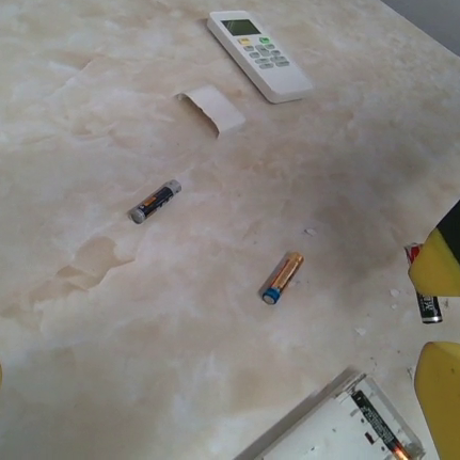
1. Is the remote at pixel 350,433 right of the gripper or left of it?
Looks like right.
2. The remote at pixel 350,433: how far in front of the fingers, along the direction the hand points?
The remote at pixel 350,433: 2.9 inches.
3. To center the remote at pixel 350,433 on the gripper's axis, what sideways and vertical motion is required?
Move 2.9 inches right and 5.0 inches down.
